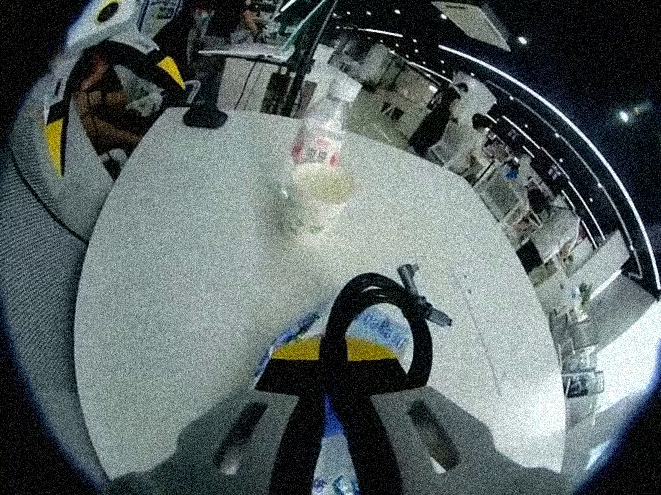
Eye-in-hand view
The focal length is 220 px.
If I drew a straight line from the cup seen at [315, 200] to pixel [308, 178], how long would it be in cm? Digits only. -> 4.2
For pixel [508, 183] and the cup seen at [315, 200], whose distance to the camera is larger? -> pixel [508, 183]
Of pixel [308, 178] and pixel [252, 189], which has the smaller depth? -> pixel [308, 178]
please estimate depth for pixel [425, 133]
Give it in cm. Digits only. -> 290.2
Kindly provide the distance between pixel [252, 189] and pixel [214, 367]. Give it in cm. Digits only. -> 23.6
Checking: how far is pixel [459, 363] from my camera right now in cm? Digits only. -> 25.2
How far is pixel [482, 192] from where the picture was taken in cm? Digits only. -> 192.8
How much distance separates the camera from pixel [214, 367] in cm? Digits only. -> 14.8
